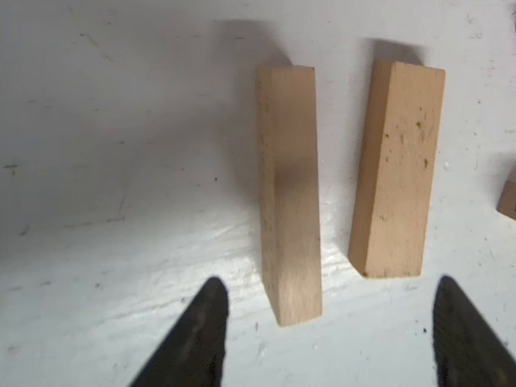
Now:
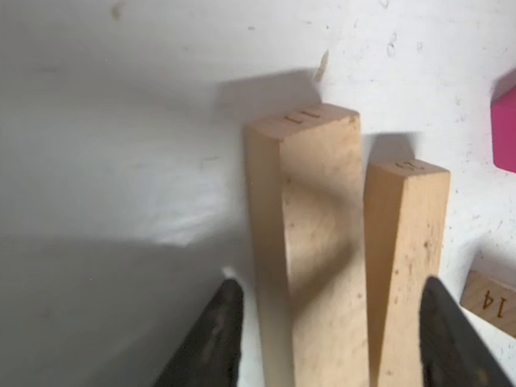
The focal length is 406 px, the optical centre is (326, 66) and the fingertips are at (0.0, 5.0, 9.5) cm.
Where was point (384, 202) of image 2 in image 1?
[379, 86]
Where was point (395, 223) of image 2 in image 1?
[385, 97]
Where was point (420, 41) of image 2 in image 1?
out of view
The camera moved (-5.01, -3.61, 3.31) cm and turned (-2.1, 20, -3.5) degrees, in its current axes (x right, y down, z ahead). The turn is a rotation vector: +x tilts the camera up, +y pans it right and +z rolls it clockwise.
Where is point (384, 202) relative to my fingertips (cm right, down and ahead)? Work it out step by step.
In image 1: (379, 86)
Lens distortion: small
With the camera's turn undone = (379, 86) rotated by (2.1, -20, 3.5) degrees = (235, 70)
Disparity in x = 235 − 384 = -149 px
Pixels from centre = 235 − 326 = -91 px
Depth = (focal length × move right − pixels from centre × move ahead) ÷ disparity = (406 × (-5.01) − (-91) × 3.31) ÷ (-149) = (-2034.06 − (-301.21)) ÷ (-149) = -1732.85 ÷ (-149) = 11.6 cm
Right of the camera ≈ 1.7 cm
Down from the camera ≈ 3.7 cm
Offset = (right, down, depth) − fingertips = (1.7, 3.7, 11.6) − (0.0, 5.0, 9.5) = (1.7, -1.3, 2.1) cm
Would the fingertips close on that exact spot? no
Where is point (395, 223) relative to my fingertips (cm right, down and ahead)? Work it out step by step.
In image 1: (385, 97)
Lens distortion: small
With the camera's turn undone = (385, 97) rotated by (2.1, -20, 3.5) degrees = (240, 81)
Disparity in x = 240 − 395 = -155 px
Pixels from centre = 240 − 326 = -86 px
Depth = (focal length × move right − pixels from centre × move ahead) ÷ disparity = (406 × (-5.01) − (-86) × 3.31) ÷ (-155) = (-2034.06 − (-284.66)) ÷ (-155) = -1749.4 ÷ (-155) = 11.3 cm
Right of the camera ≈ 1.9 cm
Down from the camera ≈ 4.1 cm
Offset = (right, down, depth) − fingertips = (1.9, 4.1, 11.3) − (0.0, 5.0, 9.5) = (1.9, -0.9, 1.8) cm
Would the fingertips close on that exact spot? no
